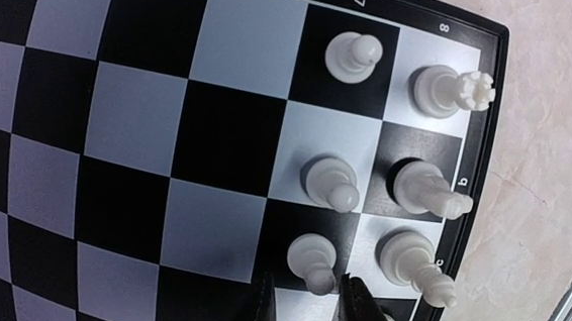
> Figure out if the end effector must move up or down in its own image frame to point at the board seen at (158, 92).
up
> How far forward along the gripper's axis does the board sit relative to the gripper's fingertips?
1.4 in
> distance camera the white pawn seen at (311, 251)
4.3 in
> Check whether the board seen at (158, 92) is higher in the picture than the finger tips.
yes
